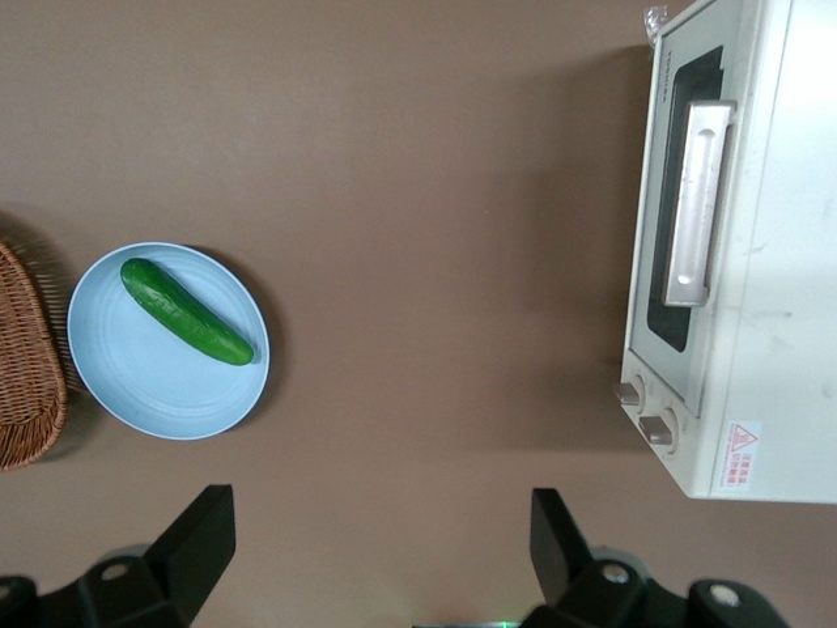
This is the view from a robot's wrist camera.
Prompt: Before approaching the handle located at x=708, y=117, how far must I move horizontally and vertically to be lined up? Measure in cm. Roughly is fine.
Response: 19 cm to the right; 16 cm up

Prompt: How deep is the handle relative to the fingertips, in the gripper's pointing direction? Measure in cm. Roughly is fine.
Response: ~18 cm

